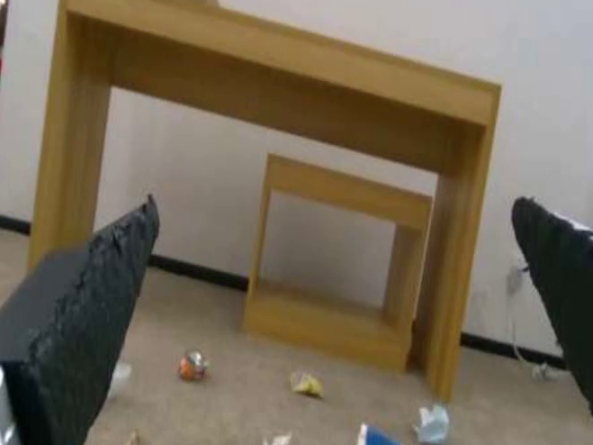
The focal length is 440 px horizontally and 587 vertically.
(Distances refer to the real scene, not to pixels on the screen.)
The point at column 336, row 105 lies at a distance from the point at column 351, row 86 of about 0.33 metres.
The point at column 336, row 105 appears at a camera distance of 1.69 metres.
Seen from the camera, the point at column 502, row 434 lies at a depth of 1.30 metres.
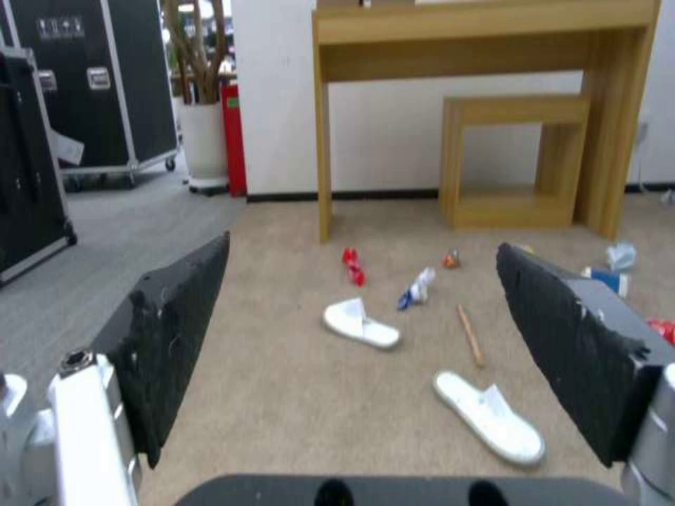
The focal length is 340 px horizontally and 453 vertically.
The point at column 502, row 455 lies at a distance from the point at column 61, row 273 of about 1.86 metres.
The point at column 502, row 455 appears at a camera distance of 0.72 metres.
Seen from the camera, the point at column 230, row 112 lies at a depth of 2.30 metres.
